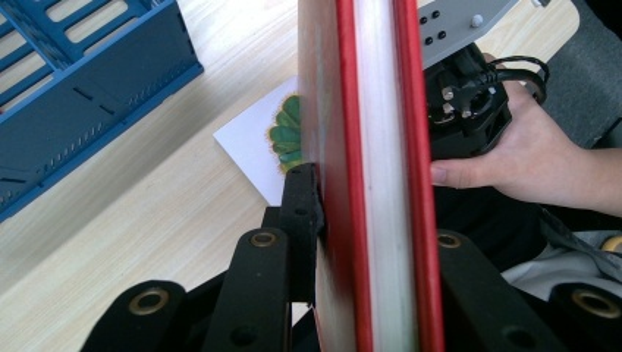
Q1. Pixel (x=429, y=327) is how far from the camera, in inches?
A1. 2.2 inches

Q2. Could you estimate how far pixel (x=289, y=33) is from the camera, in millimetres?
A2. 314 millimetres

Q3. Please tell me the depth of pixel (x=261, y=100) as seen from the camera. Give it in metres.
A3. 0.292 metres

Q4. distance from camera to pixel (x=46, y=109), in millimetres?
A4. 199 millimetres

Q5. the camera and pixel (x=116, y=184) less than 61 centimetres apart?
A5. yes

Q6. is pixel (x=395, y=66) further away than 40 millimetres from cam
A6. yes

